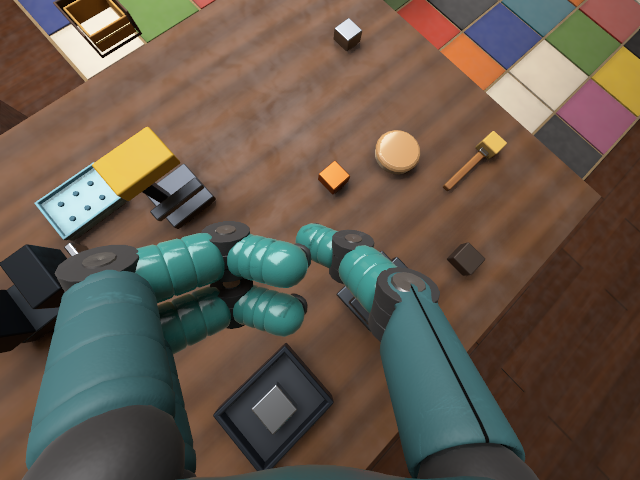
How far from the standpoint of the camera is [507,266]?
1.093 feet

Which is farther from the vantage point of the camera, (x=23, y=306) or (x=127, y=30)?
(x=127, y=30)

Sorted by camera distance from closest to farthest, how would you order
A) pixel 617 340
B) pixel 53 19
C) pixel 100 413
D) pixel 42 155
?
1. pixel 100 413
2. pixel 42 155
3. pixel 617 340
4. pixel 53 19

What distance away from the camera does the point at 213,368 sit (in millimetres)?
291

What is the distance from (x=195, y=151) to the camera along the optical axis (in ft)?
1.112

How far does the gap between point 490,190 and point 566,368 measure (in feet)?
4.259

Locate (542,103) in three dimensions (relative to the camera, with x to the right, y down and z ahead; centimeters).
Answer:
(116.4, -71.4, 133.8)

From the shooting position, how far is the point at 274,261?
0.259 feet

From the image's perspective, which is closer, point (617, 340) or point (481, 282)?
point (481, 282)

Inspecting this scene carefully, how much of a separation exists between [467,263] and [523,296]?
3.798 ft

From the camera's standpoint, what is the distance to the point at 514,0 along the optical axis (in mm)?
1461

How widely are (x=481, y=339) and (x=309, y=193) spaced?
3.850 feet

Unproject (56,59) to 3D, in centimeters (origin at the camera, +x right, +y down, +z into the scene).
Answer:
(-129.7, -88.8, 125.9)

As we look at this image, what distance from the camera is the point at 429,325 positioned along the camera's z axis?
0.221 ft

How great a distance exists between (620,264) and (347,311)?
1673 mm

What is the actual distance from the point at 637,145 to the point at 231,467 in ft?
7.249

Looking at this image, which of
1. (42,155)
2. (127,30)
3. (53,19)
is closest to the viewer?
(42,155)

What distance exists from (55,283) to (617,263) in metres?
1.941

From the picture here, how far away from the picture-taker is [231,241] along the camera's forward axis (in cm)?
8.2

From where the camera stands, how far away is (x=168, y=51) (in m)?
0.365

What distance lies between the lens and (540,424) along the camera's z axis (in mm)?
1067

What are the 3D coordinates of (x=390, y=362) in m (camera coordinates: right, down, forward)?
(0.018, 0.032, 0.066)

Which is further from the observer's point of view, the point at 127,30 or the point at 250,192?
the point at 127,30
